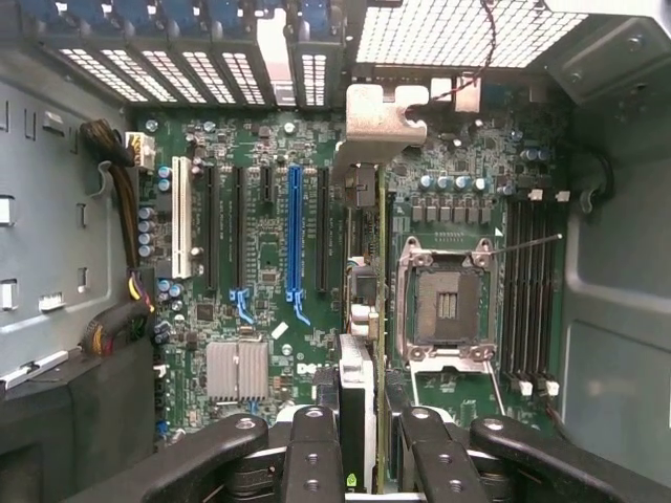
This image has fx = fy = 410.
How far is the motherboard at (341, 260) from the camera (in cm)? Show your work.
Physical size ≈ 31.5 cm
Edges: (145, 265), (562, 256)
Size in pixels = √((562 − 145)² + (265 − 256)²) = 417 px
Distance = focal length × physical size / size in pixels = 410 × 31.5 / 417 = 31.0 cm
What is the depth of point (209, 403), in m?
0.309
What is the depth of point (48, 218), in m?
0.214
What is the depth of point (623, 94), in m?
0.234
